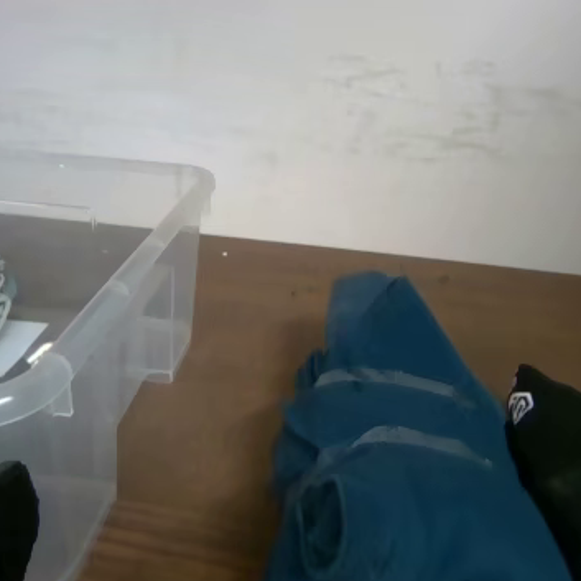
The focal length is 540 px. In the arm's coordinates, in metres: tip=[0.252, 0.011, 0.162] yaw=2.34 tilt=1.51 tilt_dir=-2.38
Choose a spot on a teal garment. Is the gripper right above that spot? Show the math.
Teal garment: at (409, 445)
Going straight down, the gripper lands: below the image
Offset right in the image ~ 0.061 m
Offset up in the image ~ 0.116 m
Image right, in the arm's axes = (cos(yaw), sin(yaw)) = (cos(2.34), sin(2.34)) = (-0.696, 0.718)
Image up, in the arm's axes = (-sin(yaw), cos(yaw)) = (-0.718, -0.696)
Move = offset right * image right + offset up * image up = 0.061 * (-0.696, 0.718) + 0.116 * (-0.718, -0.696) = (-0.126, -0.037) m
New position = tip + move = (0.252, 0.011) + (-0.126, -0.037) = (0.126, -0.026) m
Distance to move = sqrt((-0.126)**2 + (-0.037)**2) = 0.131 m
Lined up (within 0.02 m)? 0.131 >= 0.02, so no
